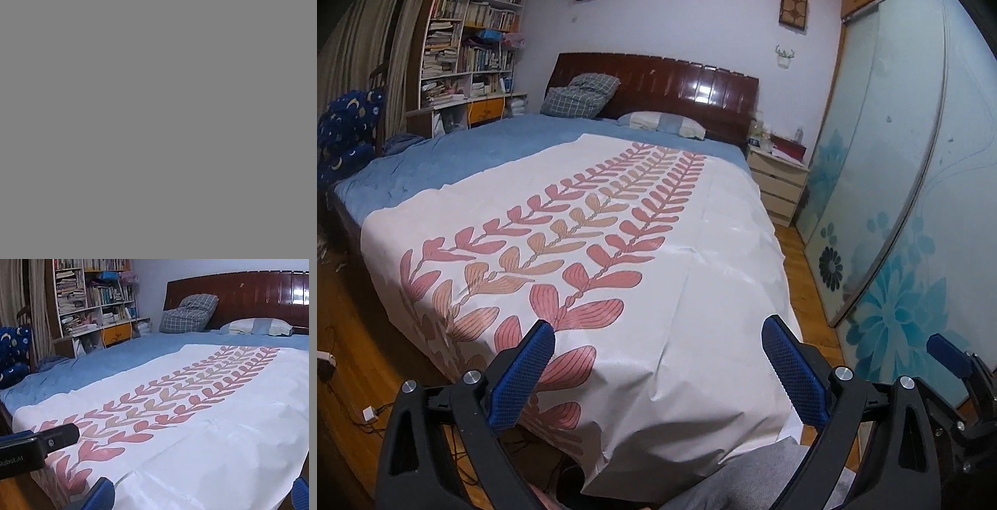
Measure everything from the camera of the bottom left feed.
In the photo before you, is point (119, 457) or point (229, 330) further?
point (229, 330)

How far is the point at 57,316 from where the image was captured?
2306mm

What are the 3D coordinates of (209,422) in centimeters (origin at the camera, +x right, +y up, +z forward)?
(11.4, -8.0, 45.9)

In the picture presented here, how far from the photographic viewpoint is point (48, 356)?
2.492 m

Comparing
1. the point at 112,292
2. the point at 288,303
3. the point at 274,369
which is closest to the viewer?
the point at 274,369

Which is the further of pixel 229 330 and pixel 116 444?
pixel 229 330

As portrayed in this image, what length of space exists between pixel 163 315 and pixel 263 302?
3.386 feet

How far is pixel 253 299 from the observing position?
193.9 centimetres

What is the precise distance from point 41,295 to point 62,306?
329mm

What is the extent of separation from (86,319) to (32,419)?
2.205m

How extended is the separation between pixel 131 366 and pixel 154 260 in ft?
7.116

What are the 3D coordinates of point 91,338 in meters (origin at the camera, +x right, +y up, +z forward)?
(-0.745, 0.545, 2.522)

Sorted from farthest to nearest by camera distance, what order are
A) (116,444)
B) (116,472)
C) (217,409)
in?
1. (217,409)
2. (116,444)
3. (116,472)

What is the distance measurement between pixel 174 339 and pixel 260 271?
1.124 m

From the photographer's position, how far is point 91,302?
8.596ft

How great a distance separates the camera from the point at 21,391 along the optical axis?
1.225 m

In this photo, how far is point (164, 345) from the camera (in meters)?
1.730

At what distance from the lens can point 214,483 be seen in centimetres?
28.6

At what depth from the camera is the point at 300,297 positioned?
1.620 m

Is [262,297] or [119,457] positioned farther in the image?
[262,297]

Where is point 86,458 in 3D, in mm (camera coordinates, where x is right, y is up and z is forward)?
(-126, -126, 376)

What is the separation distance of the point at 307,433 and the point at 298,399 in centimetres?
14.9

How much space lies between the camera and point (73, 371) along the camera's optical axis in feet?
4.758
